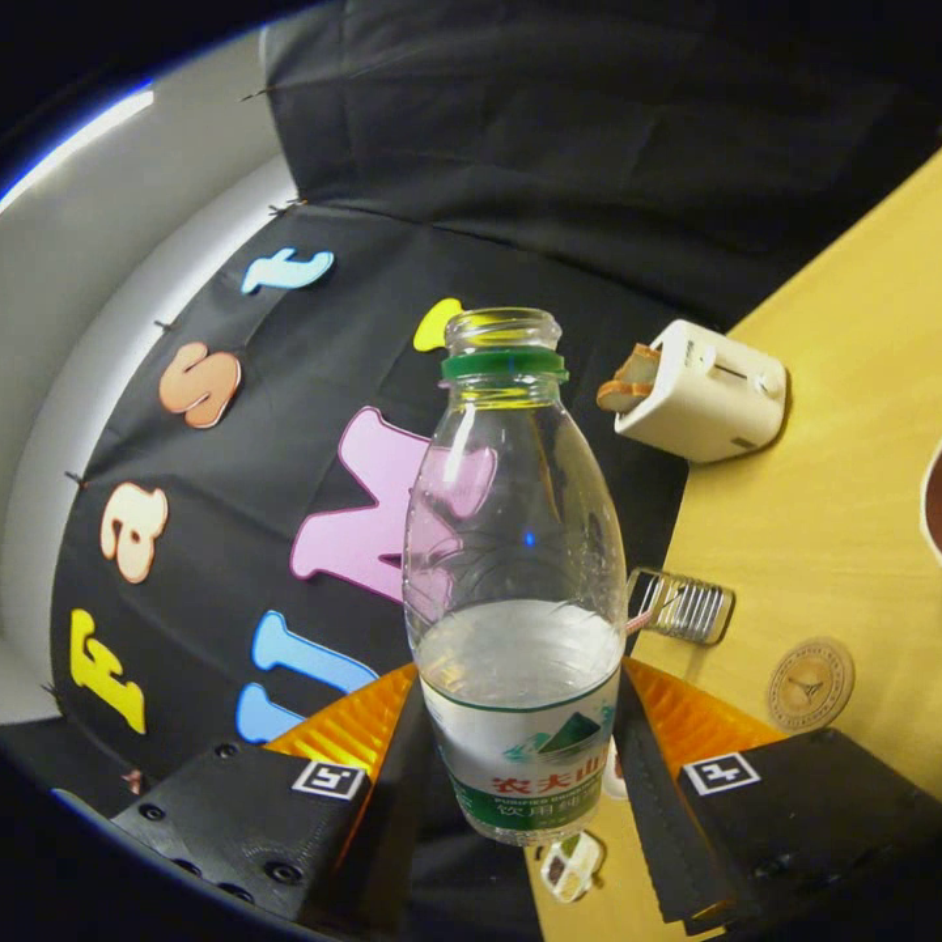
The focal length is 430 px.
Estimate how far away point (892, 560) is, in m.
0.243
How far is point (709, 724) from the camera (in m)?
0.091
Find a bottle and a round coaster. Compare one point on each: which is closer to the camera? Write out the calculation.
Bottle: at (513, 571), depth ≈ 9.8 cm
Round coaster: at (810, 688), depth ≈ 25.7 cm
Compare the depths: 9.8 < 25.7
Closer to the camera: bottle
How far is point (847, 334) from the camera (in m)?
0.370
